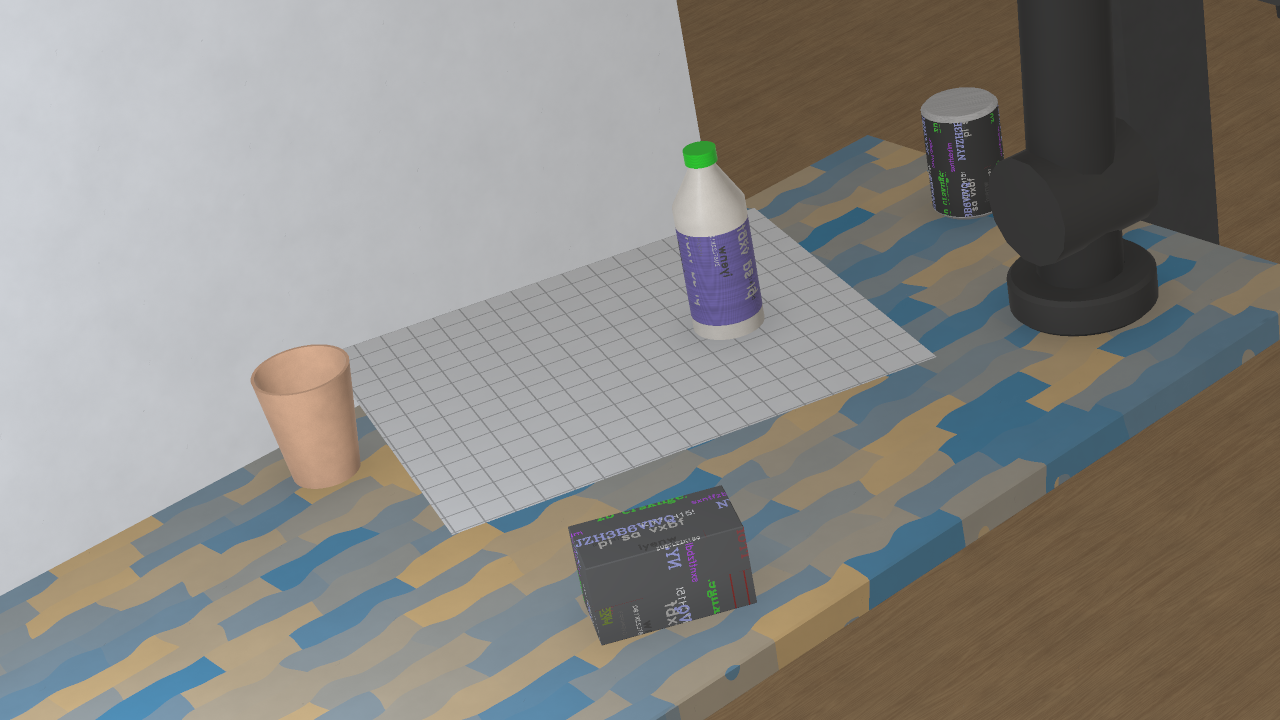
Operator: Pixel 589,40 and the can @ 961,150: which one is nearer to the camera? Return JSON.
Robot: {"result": "can @ 961,150"}
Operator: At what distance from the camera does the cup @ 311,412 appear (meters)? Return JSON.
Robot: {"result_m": 2.20}
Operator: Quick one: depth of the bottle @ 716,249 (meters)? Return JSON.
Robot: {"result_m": 2.32}
